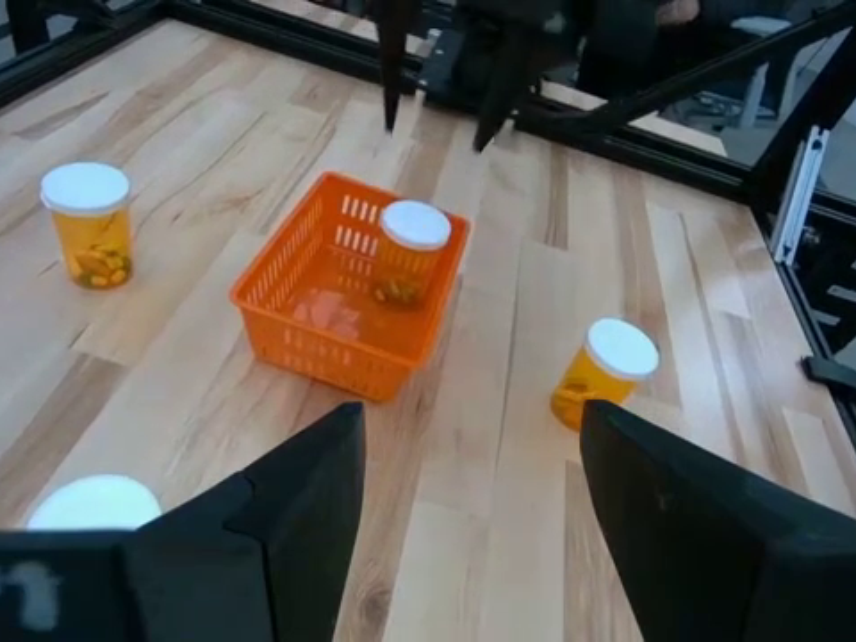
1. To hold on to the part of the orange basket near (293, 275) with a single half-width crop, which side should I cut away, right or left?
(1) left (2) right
(2)
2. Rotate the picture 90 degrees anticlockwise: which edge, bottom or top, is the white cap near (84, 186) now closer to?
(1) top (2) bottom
(2)
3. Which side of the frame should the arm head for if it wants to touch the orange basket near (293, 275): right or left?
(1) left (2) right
(1)
